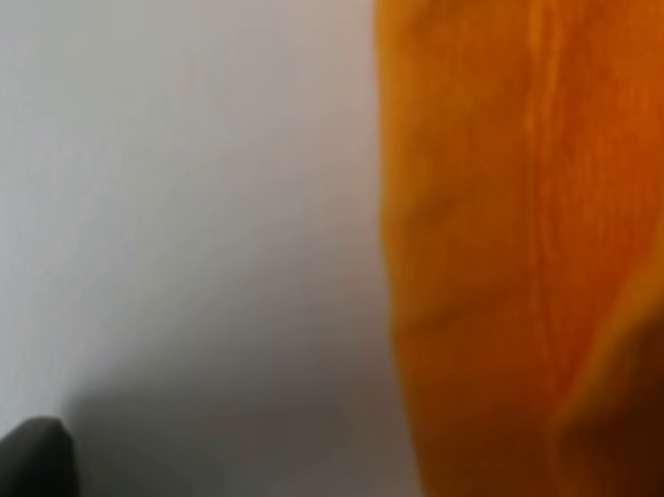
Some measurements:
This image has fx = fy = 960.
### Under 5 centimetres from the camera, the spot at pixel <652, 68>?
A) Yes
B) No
B

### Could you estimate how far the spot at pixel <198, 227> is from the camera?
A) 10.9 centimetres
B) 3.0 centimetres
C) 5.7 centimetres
A

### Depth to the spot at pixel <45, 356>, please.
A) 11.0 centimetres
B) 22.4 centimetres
A

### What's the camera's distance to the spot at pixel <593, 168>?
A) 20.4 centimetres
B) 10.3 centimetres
B

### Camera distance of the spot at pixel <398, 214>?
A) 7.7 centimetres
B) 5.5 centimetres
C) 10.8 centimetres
C

